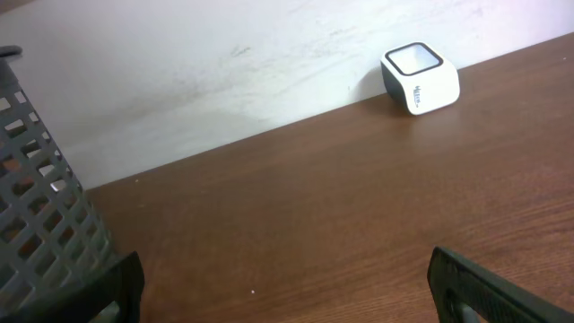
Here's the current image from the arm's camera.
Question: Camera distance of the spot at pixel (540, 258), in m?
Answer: 0.23 m.

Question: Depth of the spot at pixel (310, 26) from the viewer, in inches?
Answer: 21 in.

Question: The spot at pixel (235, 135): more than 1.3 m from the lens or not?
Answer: No.

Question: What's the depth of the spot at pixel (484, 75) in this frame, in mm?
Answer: 532 mm.

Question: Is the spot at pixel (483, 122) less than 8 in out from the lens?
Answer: No.

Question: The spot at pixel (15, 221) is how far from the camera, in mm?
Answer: 253 mm.

